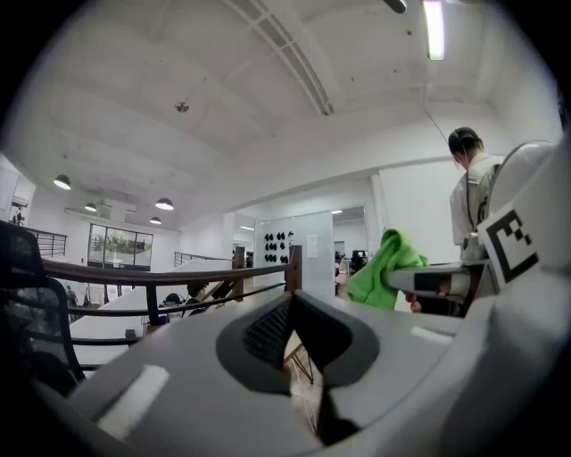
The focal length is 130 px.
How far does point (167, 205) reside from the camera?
2.711 metres

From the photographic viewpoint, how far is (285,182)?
2.066m

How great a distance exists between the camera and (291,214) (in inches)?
163.01

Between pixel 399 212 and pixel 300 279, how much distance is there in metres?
1.492

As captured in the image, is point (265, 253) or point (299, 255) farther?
point (265, 253)

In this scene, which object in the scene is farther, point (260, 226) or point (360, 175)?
point (260, 226)

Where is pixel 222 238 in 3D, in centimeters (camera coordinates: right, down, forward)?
(-167.7, 30.3, 324.3)

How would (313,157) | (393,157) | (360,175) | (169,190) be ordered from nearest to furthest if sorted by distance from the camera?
(393,157)
(360,175)
(313,157)
(169,190)

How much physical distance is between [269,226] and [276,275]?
5.430 feet

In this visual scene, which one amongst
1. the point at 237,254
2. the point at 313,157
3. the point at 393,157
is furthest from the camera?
the point at 237,254

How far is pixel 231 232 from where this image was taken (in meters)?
3.477

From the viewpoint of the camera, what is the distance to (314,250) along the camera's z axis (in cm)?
369.0

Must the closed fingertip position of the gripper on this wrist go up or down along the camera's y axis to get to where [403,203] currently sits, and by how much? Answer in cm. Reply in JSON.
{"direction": "up", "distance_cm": 30.8}

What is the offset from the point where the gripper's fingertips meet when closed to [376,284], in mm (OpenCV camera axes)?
(108, 21, 38)

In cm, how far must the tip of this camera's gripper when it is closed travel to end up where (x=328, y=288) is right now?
370.4

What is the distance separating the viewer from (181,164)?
2.871 meters

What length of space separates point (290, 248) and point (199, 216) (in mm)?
3220

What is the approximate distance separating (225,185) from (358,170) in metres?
2.882

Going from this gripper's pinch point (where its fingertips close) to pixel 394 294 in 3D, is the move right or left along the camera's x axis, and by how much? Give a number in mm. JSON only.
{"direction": "right", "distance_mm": 131}

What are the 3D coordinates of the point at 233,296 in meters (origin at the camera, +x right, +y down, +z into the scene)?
(-0.439, 0.563, 0.965)

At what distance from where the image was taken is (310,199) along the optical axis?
3.859m

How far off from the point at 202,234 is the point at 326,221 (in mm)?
3750

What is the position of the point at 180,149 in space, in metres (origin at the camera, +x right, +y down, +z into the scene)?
(-2.534, -1.839, 2.406)

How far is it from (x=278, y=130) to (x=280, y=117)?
275 mm

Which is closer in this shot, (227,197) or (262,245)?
(227,197)

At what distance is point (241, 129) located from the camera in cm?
230.0

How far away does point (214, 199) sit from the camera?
3.223m
